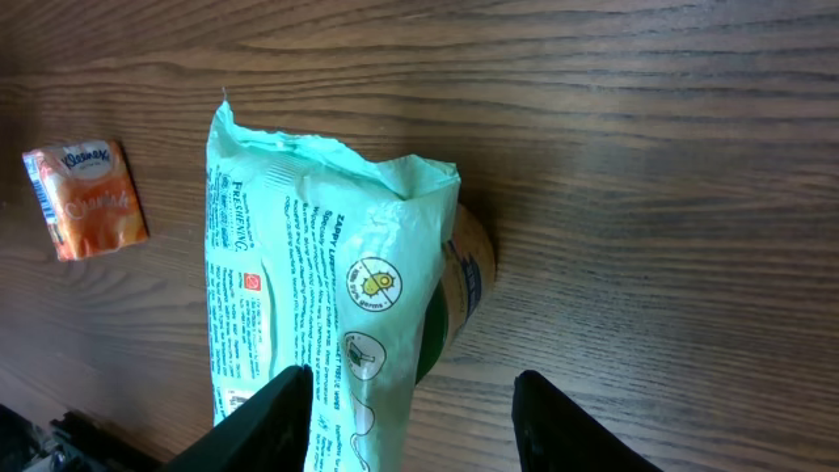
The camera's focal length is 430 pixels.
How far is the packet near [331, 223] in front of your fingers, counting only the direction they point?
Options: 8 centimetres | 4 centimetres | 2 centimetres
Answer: 2 centimetres
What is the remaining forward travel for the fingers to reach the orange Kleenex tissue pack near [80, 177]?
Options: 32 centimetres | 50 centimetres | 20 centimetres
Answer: 20 centimetres
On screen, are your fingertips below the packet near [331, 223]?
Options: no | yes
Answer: yes
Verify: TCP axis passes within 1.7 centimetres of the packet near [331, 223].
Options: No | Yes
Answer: No
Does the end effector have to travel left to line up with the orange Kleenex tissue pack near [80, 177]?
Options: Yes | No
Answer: Yes
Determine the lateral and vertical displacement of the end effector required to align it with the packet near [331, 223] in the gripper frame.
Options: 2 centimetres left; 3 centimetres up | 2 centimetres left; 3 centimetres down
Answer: 2 centimetres left; 3 centimetres up
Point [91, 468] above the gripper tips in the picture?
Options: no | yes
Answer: no
